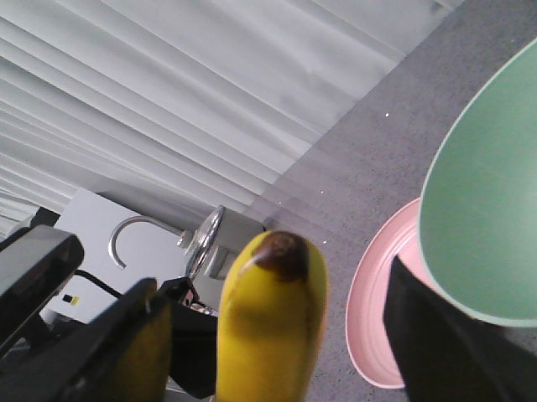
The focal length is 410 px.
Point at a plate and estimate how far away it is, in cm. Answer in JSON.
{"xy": [370, 351], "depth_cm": 42.8}
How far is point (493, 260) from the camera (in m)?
0.28
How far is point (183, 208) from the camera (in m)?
1.77
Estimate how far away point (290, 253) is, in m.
0.12
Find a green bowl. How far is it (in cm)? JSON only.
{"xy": [478, 209], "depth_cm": 30.9}
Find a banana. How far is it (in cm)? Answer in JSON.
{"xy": [273, 301], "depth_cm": 12.2}
